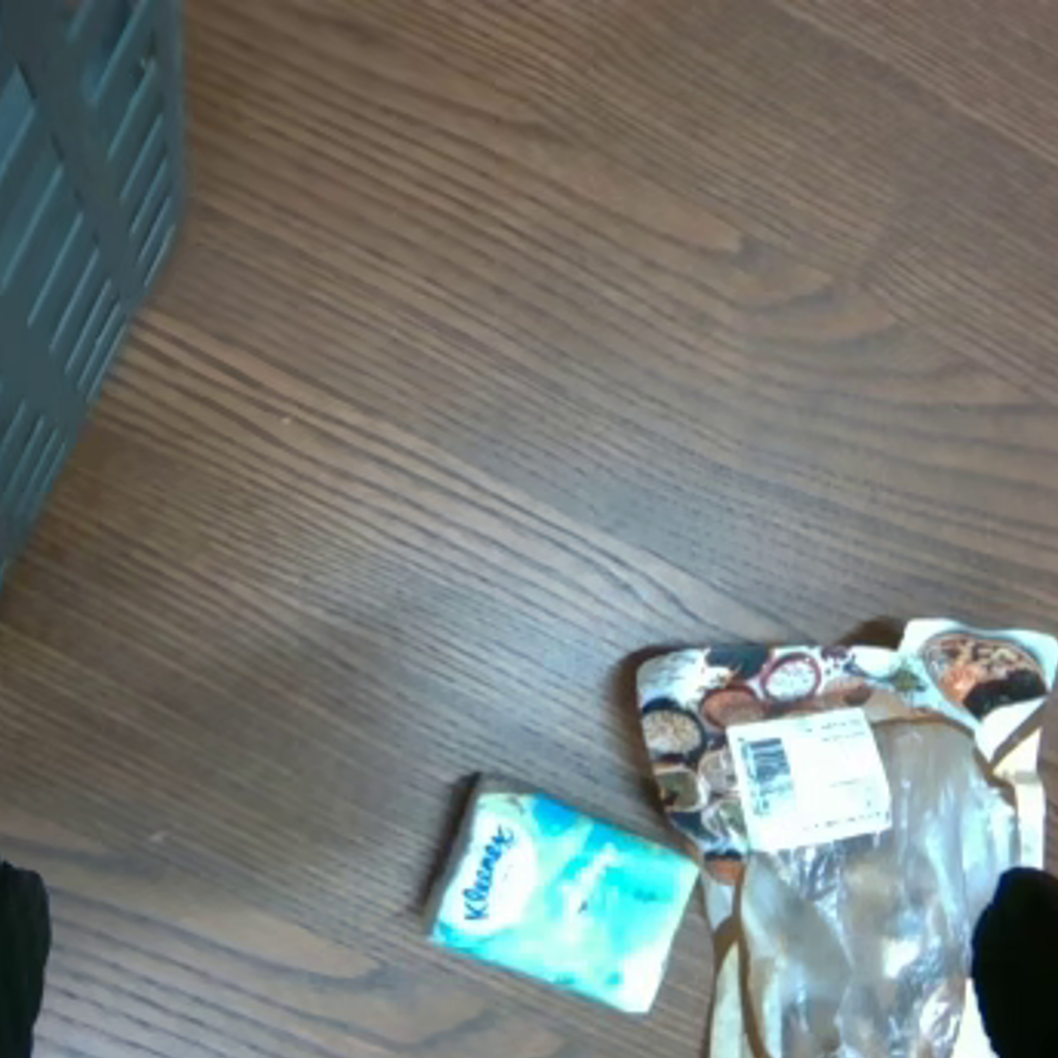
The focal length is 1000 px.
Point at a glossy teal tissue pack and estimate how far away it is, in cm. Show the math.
Position in the image: (561, 893)
Endpoints: (453, 856), (672, 935)
Size in pixels = sqrt((672 - 453)^2 + (935 - 856)^2) = 233 px
Physical size ≈ 7.5 cm
Depth = focal length * physical size / size in pixels = 1000 * 7.5 / 233 = 32.2 cm
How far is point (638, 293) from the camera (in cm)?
35.7
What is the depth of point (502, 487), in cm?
34.5
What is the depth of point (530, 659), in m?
0.342
